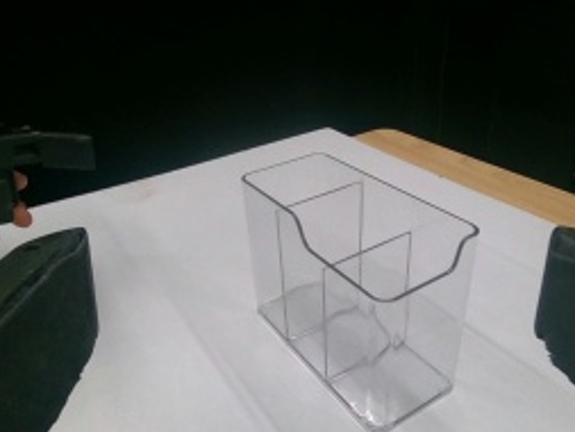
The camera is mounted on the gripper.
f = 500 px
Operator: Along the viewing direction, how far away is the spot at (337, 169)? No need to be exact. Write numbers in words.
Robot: Thirty-one centimetres.
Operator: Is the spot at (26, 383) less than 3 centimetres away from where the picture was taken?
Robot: No.
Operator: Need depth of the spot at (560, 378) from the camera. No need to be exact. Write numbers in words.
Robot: Twenty-eight centimetres.
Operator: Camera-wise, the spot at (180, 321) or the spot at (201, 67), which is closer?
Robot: The spot at (180, 321).
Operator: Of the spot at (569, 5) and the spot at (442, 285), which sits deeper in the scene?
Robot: The spot at (569, 5).
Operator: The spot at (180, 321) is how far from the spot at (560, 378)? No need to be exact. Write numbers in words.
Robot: Twenty-three centimetres.
